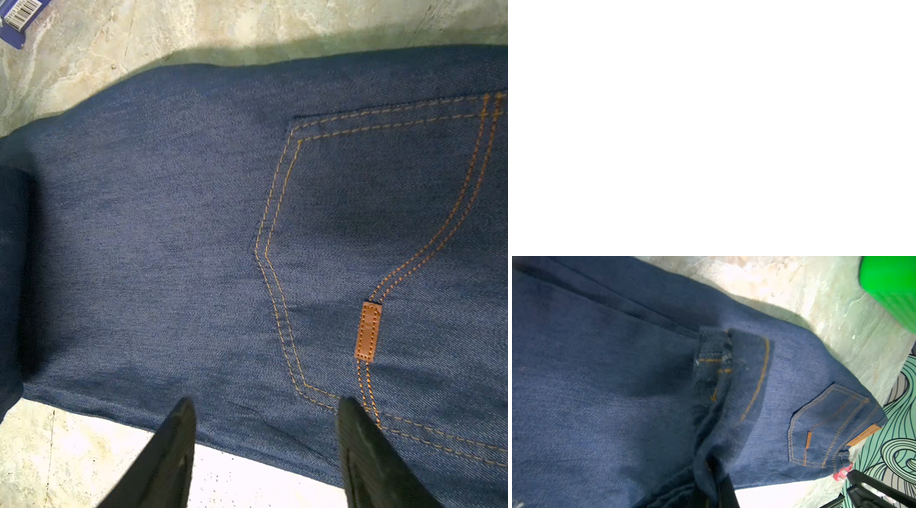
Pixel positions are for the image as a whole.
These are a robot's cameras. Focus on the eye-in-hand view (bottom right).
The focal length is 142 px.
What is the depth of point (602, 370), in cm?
10.5
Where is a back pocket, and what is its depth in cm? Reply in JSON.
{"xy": [829, 426], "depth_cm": 26.7}
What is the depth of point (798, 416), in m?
0.220
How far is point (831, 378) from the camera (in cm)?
20.2
